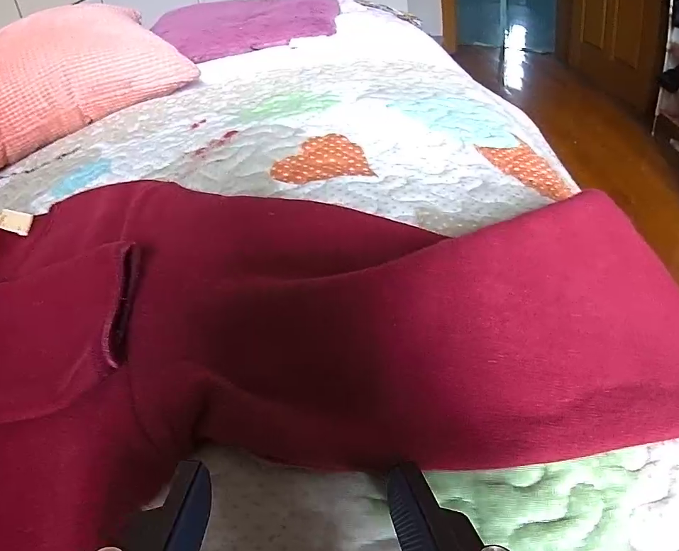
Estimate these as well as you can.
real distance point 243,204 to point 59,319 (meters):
0.105
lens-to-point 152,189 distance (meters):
0.243
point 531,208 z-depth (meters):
0.222
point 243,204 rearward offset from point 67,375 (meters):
0.069
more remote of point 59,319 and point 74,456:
point 59,319
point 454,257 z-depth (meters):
0.157
